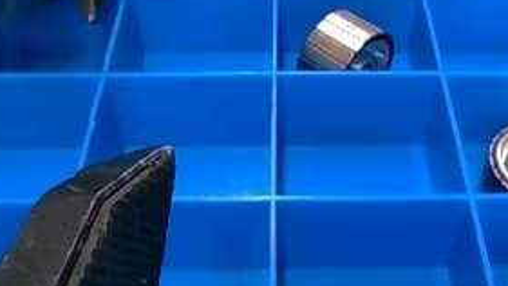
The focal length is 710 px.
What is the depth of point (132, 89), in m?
0.224
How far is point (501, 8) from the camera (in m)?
0.269
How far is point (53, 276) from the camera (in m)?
0.068
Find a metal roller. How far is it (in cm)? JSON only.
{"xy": [346, 42], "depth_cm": 24.2}
